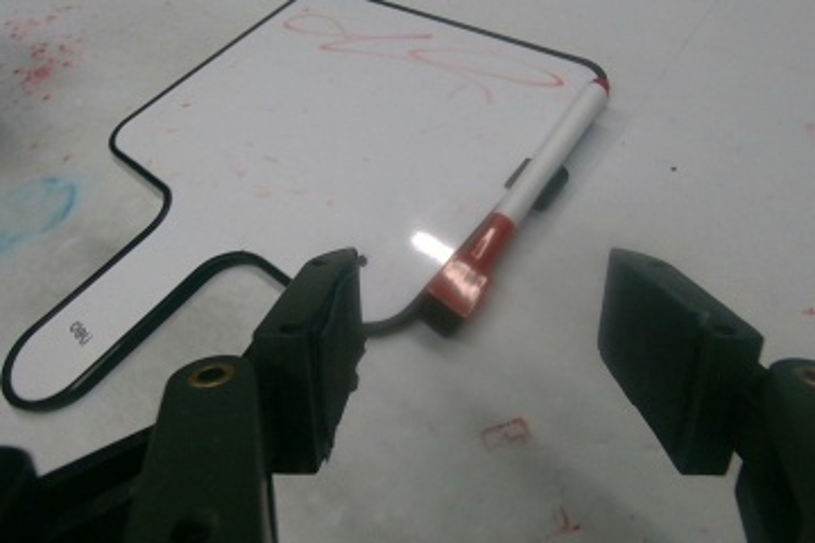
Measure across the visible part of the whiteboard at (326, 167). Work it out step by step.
Real size ~ 25.3 cm
Edges: (9, 399), (505, 38)
Apparent size = sqrt((505 - 9)**2 + (399 - 38)**2) = 613 px
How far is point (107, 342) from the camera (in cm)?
18.0
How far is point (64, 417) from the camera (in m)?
0.171
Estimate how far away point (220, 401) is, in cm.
6.4
